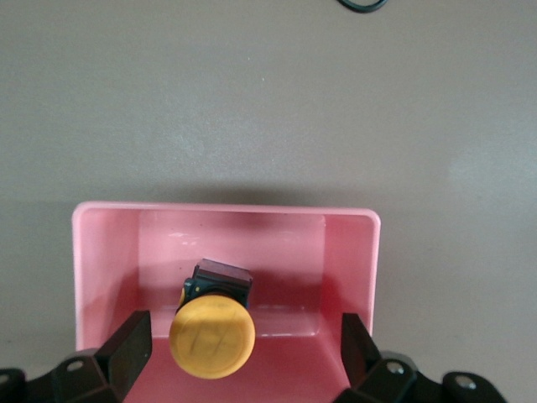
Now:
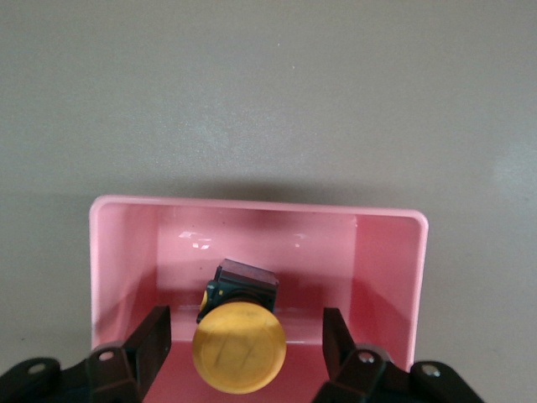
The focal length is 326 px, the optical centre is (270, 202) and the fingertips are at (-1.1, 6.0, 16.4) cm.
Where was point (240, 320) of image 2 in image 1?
[212, 311]
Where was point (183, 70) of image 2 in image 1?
[160, 83]
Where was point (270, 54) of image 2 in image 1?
[241, 68]
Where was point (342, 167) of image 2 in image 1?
[311, 171]
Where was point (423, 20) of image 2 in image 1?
[381, 35]
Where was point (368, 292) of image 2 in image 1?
[335, 286]
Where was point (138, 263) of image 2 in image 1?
[119, 264]
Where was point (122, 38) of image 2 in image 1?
[101, 53]
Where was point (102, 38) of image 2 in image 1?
[82, 54]
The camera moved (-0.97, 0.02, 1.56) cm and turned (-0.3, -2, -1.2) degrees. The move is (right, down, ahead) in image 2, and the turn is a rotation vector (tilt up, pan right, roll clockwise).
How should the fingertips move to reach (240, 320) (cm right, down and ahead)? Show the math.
Match in image 1: (212, 311)
Lens distortion: small
Without the rotation = (212, 311) rotated by (0.3, 2, 1.2) degrees = (222, 307)
Disparity in x = 222 − 240 = -18 px
Pixels from centre = 222 − 270 = -48 px
Depth = (focal length × move right − pixels from centre × move ahead) ÷ disparity = (326 × (-0.97) − (-48) × 1.56) ÷ (-18) = (-316.22 − (-74.88)) ÷ (-18) = -241.34 ÷ (-18) = 13.4 cm
Right of the camera = (x − centre x) × depth ÷ focal length = (240 − 270) × 13.4 ÷ 326 = -1.2 cm
Down from the camera = (y − centre y) × depth ÷ focal length = (320 − 202) × 13.4 ÷ 326 = 4.9 cm
From the fingertips = (right, down, depth) − fingertips = (-1.2, 4.9, 13.4) − (-1.1, 6.0, 16.4) = (-0.1, -1.1, -3.0) cm
Between the fingers? maybe
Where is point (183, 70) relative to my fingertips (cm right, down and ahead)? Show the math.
Match in image 1: (160, 83)
Lens distortion: small
Without the rotation = (160, 83) rotated by (0.3, 2, 1.2) degrees = (175, 80)
Disparity in y = 80 − 70 = 10 px
Pixels from centre = 80 − 202 = -122 px
Depth = (focal length × move down − pixels from centre × move ahead) ÷ disparity = (326 × 0.02 − (-122) × 1.56) ÷ 10 = (6.52 − (-190.32)) ÷ 10 = 196.84 ÷ 10 = 19.7 cm
Right of the camera = (x − centre x) × depth ÷ focal length = (183 − 270) × 19.7 ÷ 326 = -5.3 cm
Down from the camera = (y − centre y) × depth ÷ focal length = (70 − 202) × 19.7 ÷ 326 = -8.0 cm
From the fingertips = (right, down, depth) − fingertips = (-5.3, -8.0, 19.7) − (-1.1, 6.0, 16.4) = (-4.2, -14.0, 3.3) cm
Between the fingers? no
